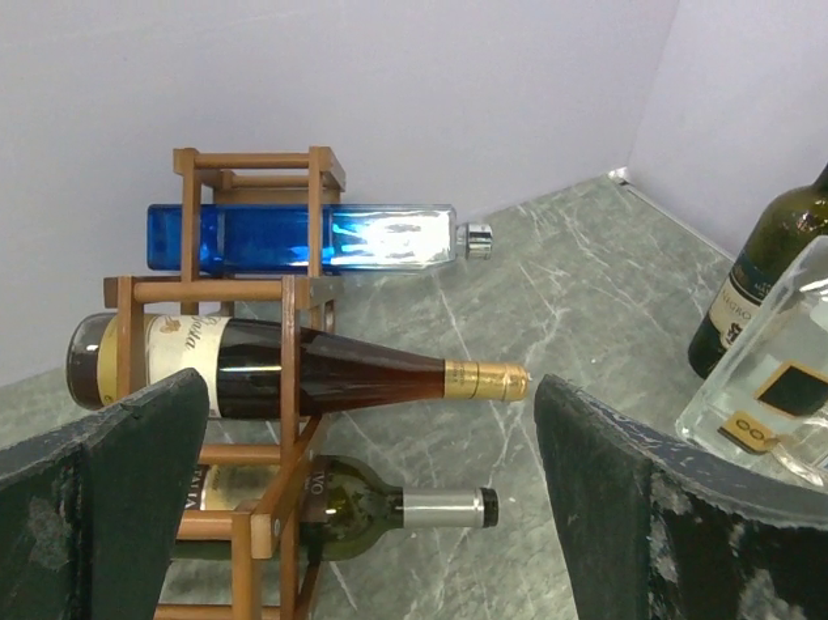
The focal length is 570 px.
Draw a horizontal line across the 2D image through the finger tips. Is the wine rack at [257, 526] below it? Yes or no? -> Yes.
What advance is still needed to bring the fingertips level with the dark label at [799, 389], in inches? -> Around 4.4 in forward.
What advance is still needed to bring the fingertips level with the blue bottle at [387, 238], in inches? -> Around 11.5 in forward.
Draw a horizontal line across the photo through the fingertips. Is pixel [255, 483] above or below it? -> Pixel [255, 483] appears below the fingertips in the photo.
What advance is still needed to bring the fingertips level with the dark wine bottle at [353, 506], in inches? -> Around 2.5 in forward.
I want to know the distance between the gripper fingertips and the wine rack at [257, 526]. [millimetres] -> I'd put it at 133 mm.
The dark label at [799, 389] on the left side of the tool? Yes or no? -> no
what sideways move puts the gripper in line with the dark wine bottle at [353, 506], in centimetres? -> 2.1 cm to the left, more or less.
